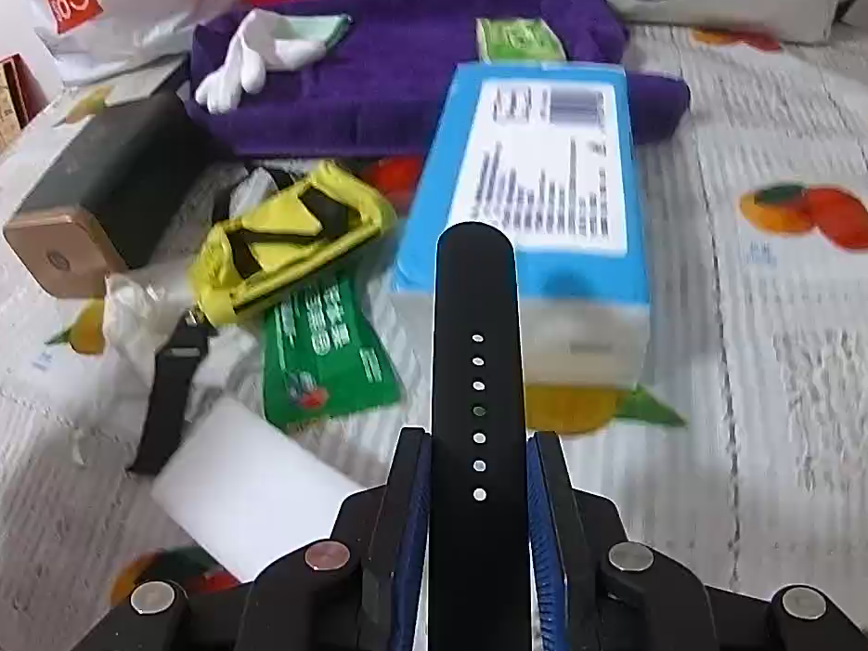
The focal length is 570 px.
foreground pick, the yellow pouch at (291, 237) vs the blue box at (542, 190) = blue box
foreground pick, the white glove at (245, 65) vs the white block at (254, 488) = white block
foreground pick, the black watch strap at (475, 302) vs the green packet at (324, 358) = black watch strap
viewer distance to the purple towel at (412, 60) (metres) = 0.41
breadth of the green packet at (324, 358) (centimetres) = 5
